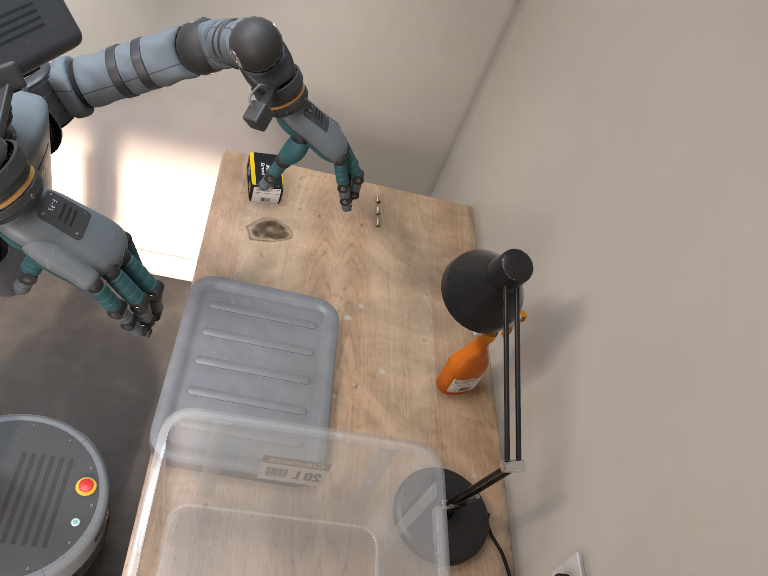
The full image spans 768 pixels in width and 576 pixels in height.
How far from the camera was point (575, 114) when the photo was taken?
134.8cm

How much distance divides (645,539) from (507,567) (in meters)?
0.366

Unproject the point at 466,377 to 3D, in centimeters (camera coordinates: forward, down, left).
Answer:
(137.5, 16.8, -15.5)

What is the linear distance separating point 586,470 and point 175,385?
0.678 metres

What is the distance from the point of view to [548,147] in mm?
1441

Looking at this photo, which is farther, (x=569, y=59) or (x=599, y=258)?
(x=569, y=59)

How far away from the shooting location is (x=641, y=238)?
1048 millimetres

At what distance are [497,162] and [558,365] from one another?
655 mm

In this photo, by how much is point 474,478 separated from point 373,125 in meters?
1.118

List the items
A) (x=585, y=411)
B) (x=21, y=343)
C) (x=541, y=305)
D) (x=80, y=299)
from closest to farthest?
1. (x=585, y=411)
2. (x=541, y=305)
3. (x=21, y=343)
4. (x=80, y=299)

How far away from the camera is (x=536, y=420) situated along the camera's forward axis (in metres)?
1.260

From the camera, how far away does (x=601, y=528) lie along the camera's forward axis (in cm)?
100.4

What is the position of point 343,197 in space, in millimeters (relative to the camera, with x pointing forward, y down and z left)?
(1005, -124, 56)

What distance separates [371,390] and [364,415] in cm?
5.8

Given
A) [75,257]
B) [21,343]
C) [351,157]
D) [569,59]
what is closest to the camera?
[75,257]

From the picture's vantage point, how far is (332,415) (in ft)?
4.318

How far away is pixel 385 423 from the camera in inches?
52.66

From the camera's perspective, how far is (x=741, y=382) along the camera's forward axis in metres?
0.797

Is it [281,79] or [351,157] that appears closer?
[281,79]

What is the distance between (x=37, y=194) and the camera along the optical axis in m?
0.584

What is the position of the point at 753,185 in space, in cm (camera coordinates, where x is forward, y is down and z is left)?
(84.0, -11.8, -42.4)

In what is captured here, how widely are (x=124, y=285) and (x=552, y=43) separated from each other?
1.175 m

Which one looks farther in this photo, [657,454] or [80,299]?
[80,299]
